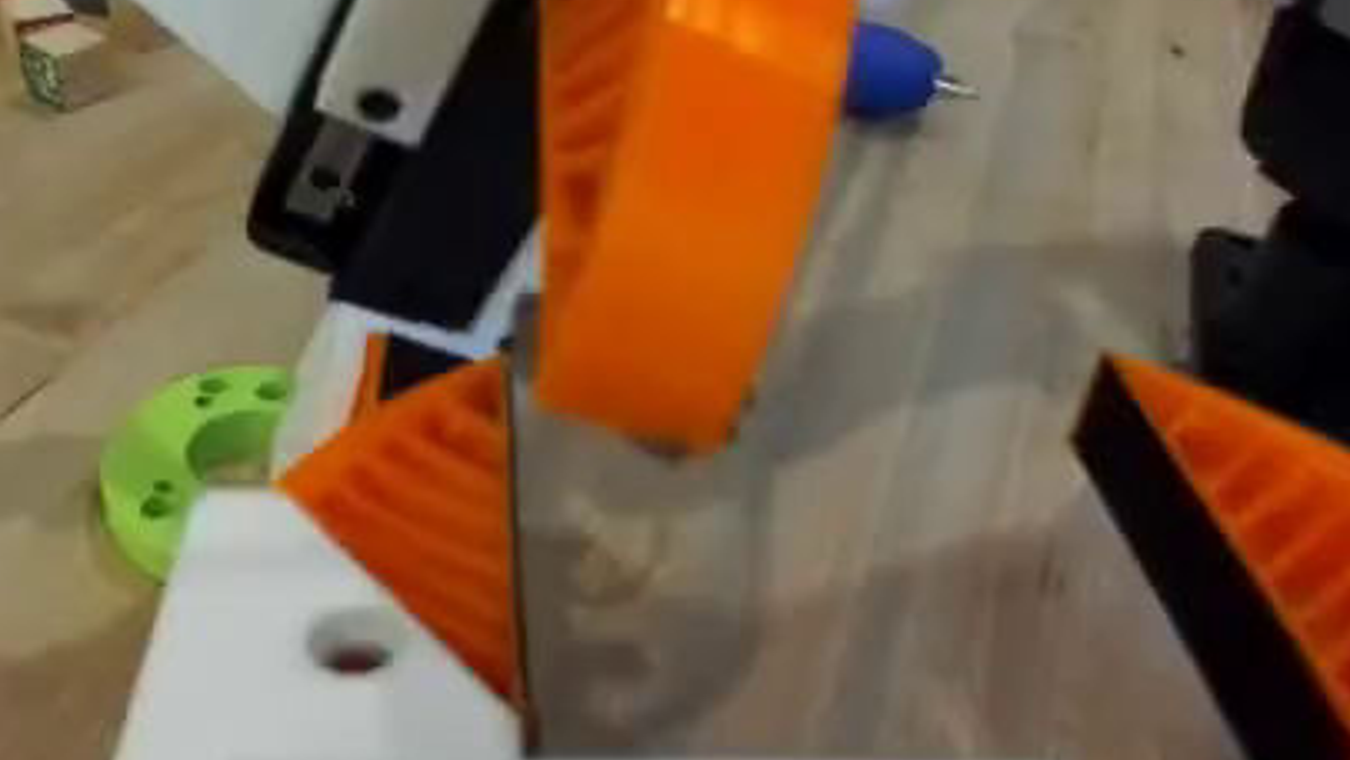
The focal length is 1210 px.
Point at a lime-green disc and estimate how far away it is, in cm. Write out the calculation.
Location: (198, 448)
Endpoints: (138, 407), (222, 478)
Span in the image = sqrt((222 - 138)**2 + (478 - 407)**2) = 110 px
True span ~ 3.5 cm
Depth = focal length * true span / span in the image = 1210 * 3.5 / 110 = 38.5 cm
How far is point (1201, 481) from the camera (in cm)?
13.9
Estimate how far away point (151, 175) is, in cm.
54.4
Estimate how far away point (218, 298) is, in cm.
47.5
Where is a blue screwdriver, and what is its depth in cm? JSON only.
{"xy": [895, 65], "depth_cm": 61.6}
